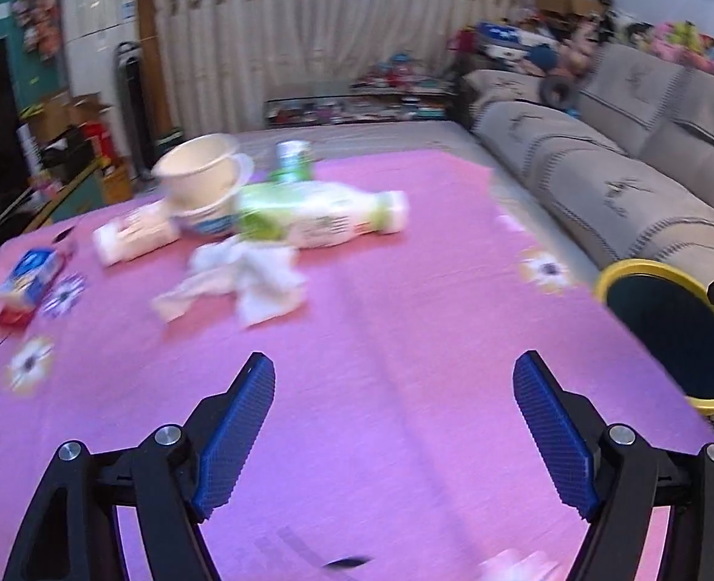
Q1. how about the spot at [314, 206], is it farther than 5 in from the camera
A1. yes

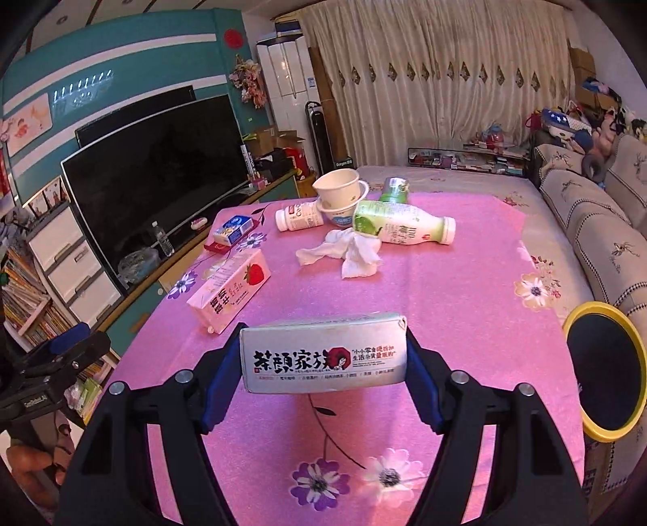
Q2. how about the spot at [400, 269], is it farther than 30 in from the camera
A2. no

